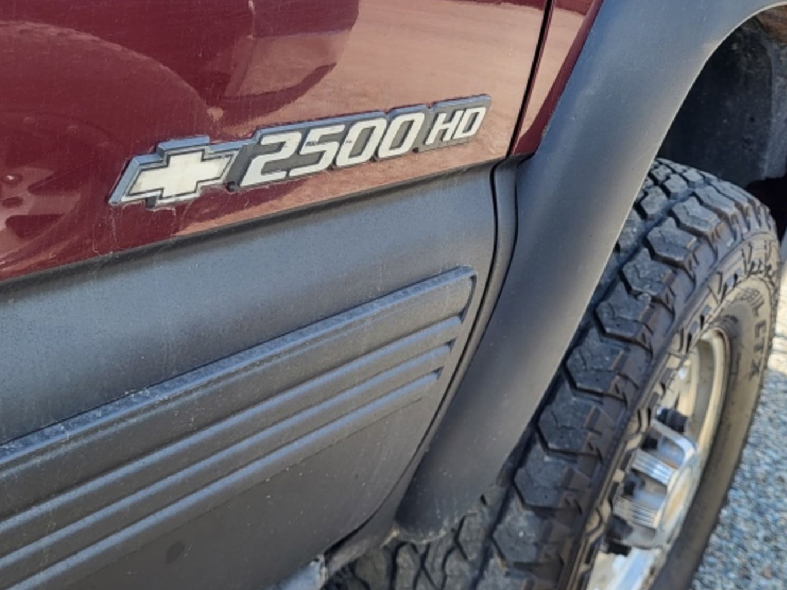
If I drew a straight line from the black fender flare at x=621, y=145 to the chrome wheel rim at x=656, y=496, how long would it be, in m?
0.480
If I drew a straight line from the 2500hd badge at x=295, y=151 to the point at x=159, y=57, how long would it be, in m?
0.139
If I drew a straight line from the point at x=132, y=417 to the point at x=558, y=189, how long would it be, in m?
0.440
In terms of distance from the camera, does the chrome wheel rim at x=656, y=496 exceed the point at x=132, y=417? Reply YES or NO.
YES
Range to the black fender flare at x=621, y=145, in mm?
1392
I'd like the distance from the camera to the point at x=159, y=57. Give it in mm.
1105
